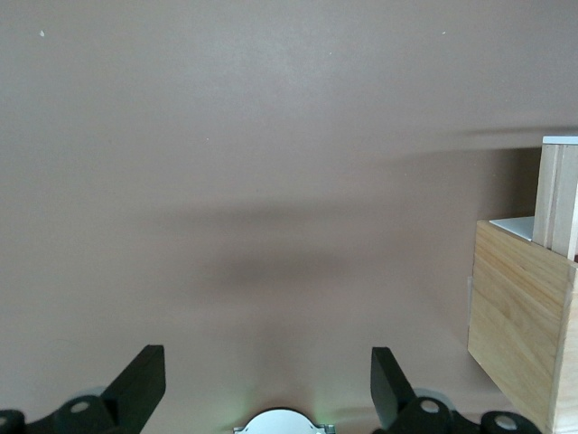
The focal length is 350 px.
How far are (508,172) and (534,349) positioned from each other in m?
0.270

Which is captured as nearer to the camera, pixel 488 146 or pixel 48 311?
pixel 488 146

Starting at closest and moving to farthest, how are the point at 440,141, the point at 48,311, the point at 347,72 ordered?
the point at 347,72, the point at 440,141, the point at 48,311

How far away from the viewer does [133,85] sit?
50.5 centimetres

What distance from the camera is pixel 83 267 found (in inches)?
22.81

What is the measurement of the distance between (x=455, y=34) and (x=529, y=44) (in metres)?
0.113

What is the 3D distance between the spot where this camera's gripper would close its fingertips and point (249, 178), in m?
0.409

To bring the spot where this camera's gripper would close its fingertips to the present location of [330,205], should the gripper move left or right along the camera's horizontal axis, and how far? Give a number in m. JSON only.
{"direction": "right", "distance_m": 0.074}

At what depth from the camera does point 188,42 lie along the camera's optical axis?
1.611ft

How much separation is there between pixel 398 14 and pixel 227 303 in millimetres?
523

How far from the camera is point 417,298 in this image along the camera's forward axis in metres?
0.619

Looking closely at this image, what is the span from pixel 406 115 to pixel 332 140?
0.390ft

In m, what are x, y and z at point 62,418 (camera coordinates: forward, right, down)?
(0.099, -0.065, 0.056)

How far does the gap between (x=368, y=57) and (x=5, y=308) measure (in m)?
0.720

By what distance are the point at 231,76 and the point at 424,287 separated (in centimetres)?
46.9

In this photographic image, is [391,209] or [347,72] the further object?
[391,209]

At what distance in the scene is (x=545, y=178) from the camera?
43.6 cm

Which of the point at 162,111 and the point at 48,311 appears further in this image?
the point at 48,311

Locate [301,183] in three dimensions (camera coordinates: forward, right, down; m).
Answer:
(0.554, 0.015, -0.058)

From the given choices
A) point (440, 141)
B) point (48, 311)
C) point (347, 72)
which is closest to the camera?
point (347, 72)

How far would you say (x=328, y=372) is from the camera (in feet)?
2.151

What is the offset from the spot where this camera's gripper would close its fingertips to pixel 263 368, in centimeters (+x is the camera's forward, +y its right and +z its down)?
(48.4, -4.3, 21.1)

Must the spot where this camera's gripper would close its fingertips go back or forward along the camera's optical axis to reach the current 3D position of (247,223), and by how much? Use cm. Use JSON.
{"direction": "forward", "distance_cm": 40.5}

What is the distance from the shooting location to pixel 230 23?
48.7 centimetres

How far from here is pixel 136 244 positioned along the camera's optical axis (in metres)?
0.572

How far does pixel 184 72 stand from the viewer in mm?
502

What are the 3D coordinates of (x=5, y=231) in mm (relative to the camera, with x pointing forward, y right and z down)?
(557, -459, 16)
